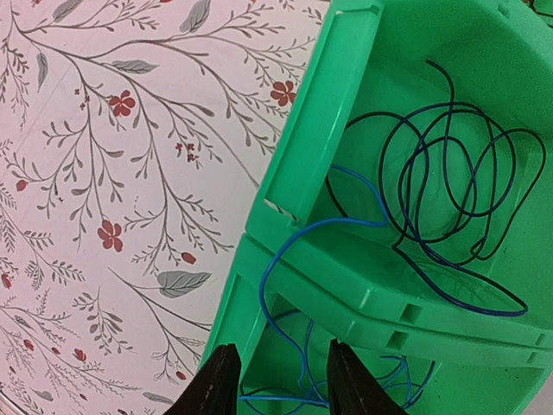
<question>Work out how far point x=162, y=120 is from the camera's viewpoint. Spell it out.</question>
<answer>six inches</answer>
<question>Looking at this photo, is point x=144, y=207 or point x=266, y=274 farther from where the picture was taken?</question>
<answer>point x=144, y=207</answer>
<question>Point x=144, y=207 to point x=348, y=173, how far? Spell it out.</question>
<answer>four inches</answer>
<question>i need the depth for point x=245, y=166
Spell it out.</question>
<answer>six inches</answer>
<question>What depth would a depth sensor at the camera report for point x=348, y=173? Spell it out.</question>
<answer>six inches</answer>
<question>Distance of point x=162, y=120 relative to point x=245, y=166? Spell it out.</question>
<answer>two inches</answer>
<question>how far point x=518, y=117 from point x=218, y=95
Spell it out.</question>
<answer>seven inches</answer>
